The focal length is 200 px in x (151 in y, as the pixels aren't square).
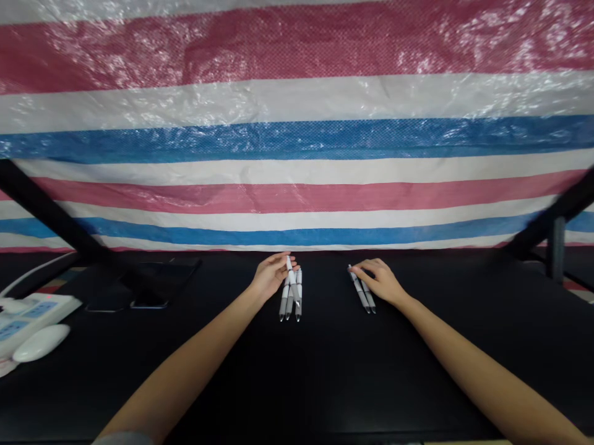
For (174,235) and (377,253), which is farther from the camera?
(377,253)

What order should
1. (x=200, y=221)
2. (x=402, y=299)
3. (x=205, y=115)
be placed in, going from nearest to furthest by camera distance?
(x=205, y=115) → (x=402, y=299) → (x=200, y=221)

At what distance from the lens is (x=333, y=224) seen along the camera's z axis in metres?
0.40

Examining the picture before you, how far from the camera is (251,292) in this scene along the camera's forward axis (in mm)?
362

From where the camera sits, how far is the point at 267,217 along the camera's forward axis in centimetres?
39.5

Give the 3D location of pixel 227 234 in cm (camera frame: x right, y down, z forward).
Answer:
(-15.7, 3.7, 44.3)

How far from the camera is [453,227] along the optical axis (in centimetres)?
44.6

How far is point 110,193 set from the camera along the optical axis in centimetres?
37.3

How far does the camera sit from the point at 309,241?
45.3 cm

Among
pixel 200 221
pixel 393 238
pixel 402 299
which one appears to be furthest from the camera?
pixel 393 238

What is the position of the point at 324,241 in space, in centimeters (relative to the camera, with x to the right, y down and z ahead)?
(6.4, 5.7, 45.0)

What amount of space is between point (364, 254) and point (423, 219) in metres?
0.19

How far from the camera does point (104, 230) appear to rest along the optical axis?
50.3cm

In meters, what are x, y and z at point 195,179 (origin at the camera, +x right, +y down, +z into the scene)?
(-0.190, -0.105, 0.367)

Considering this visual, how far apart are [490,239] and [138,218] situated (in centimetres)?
86.4

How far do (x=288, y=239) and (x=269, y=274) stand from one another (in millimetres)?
111

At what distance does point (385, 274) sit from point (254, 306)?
0.26 meters

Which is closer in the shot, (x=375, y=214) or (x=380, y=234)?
(x=375, y=214)

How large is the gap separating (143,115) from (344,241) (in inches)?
17.77

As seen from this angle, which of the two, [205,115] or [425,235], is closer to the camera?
[205,115]

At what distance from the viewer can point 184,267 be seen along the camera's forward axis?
48.7 centimetres

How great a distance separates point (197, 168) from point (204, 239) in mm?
217

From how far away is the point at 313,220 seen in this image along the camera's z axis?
0.40 meters
